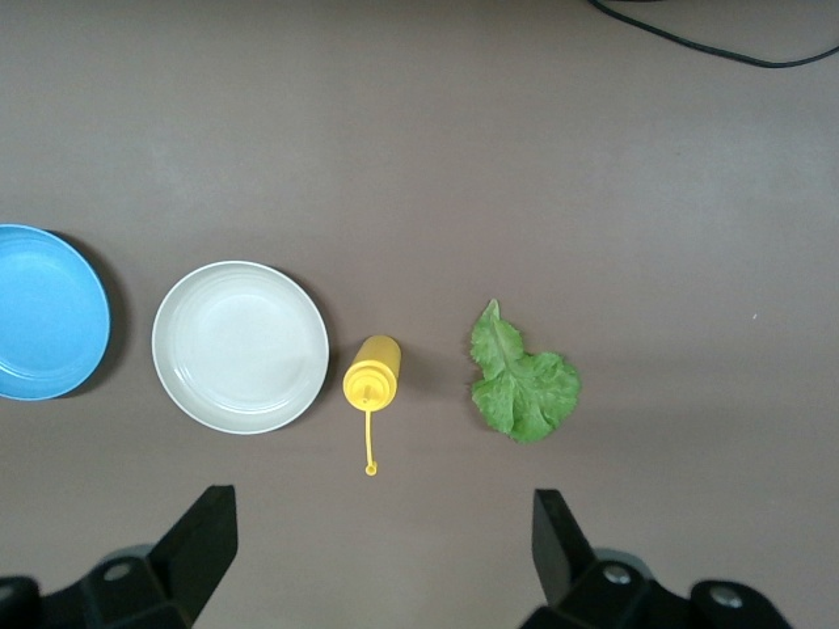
Q: Suppose a light puff of air blows the leaf slightly toward the camera's right. Do the leaf and the yellow squeeze bottle at pixel (371, 379) end up closer together or further apart?
A: further apart
Q: When the leaf is spotted after the yellow squeeze bottle at pixel (371, 379) during a straight side-to-side glance across the photo, toward which side, left or right, is the glance moving?
A: right
